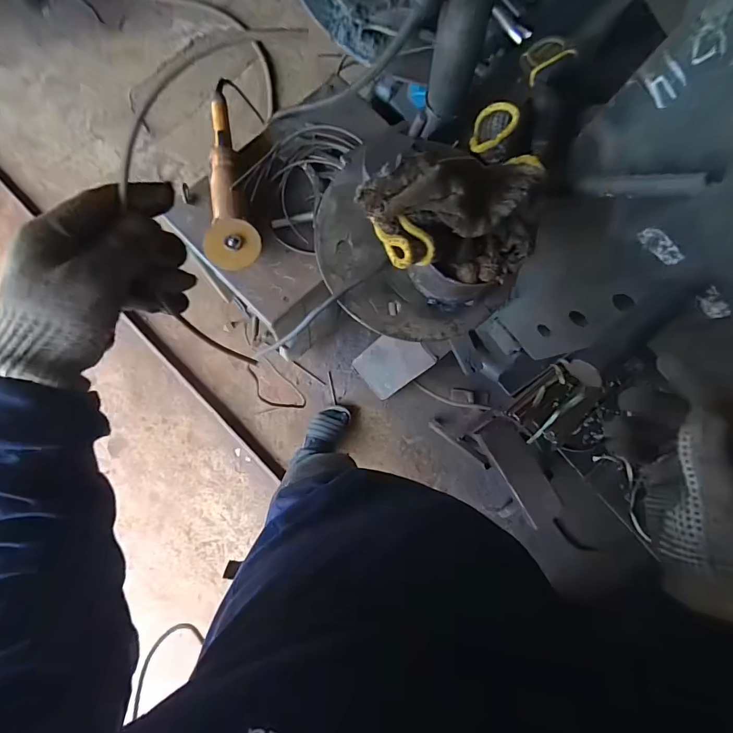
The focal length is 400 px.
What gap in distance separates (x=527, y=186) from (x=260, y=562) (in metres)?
0.434

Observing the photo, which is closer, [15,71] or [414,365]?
[414,365]

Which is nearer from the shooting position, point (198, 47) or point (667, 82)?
point (667, 82)

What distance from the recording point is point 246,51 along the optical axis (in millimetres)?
1409

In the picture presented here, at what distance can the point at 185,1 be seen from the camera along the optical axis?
141.3cm

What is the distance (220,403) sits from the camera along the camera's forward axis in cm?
121.6

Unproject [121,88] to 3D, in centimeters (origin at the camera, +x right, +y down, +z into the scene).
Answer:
(-81.9, -92.6, 132.9)

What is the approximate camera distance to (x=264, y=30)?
56.15 inches

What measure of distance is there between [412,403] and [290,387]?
38.7 centimetres

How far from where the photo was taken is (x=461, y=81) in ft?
1.522

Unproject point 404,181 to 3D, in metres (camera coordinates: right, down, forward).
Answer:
(0.032, -0.158, 0.339)

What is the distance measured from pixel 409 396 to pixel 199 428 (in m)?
0.660

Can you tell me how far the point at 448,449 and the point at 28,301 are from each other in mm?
1179

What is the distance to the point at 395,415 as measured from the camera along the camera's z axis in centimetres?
127.5

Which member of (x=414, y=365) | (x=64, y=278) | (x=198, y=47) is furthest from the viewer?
(x=198, y=47)

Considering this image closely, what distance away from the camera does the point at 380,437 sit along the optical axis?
1.270 m

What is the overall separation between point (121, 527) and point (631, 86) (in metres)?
1.509

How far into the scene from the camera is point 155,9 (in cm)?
141.3

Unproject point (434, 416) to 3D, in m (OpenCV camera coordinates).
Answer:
(0.216, 0.158, 1.264)

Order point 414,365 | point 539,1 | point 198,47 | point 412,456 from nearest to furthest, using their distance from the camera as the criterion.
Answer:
1. point 539,1
2. point 414,365
3. point 412,456
4. point 198,47

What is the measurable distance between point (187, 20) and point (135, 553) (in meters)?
1.821

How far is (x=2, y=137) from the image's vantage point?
51.08 inches

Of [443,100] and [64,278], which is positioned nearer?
[64,278]
